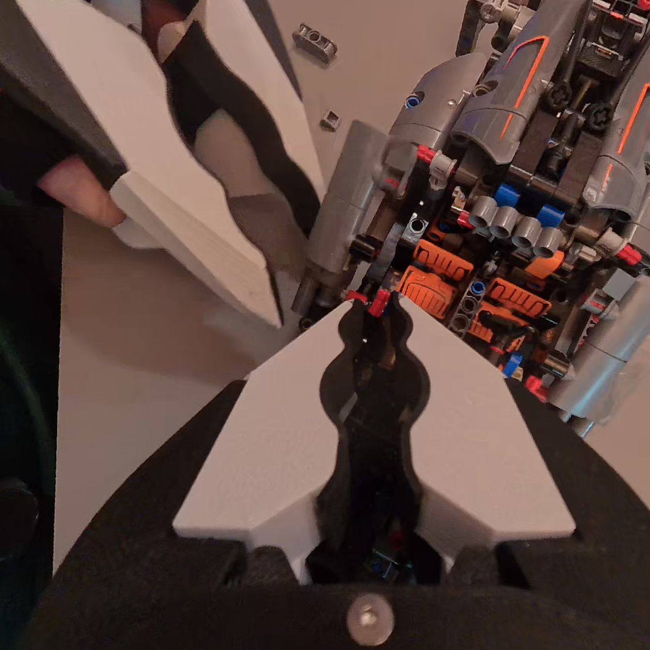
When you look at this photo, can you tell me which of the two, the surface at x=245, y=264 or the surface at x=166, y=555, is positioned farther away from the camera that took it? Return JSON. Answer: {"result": "surface at x=245, y=264"}
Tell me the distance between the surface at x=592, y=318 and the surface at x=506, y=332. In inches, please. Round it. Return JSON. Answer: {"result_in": 1}
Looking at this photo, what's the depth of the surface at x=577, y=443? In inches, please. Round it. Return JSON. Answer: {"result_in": 3}
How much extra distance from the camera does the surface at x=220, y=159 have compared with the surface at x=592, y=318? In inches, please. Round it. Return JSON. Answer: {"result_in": 2}
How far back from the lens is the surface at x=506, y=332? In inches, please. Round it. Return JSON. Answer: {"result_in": 6}
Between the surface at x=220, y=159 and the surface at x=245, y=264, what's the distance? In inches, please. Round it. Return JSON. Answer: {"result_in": 3}
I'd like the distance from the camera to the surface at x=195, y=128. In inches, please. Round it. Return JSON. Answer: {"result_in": 7}
